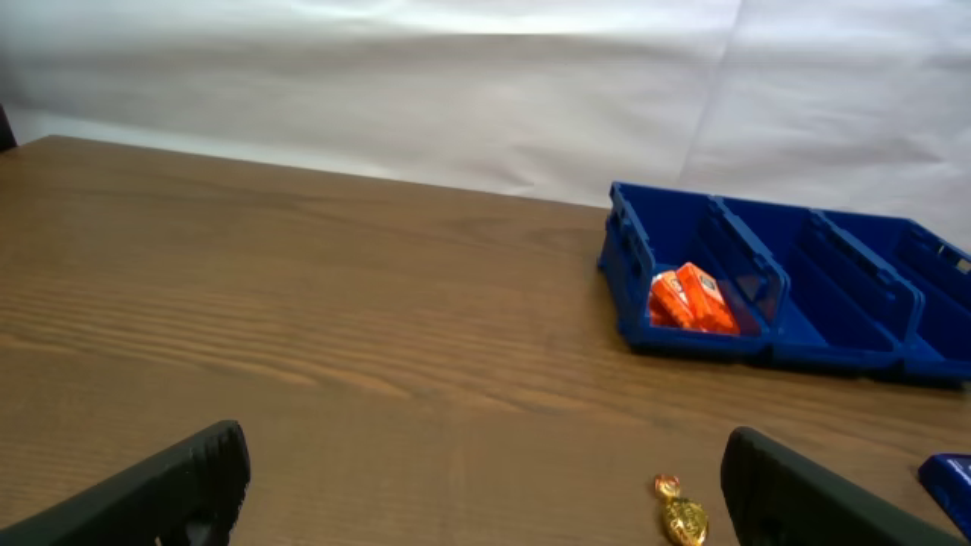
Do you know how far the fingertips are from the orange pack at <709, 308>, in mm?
331 mm
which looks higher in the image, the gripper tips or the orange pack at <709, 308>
the orange pack at <709, 308>
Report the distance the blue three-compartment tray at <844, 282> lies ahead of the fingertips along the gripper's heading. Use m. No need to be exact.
0.31 m
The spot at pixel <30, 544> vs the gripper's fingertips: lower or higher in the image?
lower
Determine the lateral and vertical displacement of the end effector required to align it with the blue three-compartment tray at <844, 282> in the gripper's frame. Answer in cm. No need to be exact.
right: 29 cm / down: 12 cm
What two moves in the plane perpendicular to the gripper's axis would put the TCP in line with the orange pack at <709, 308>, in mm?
right: 162 mm / down: 117 mm
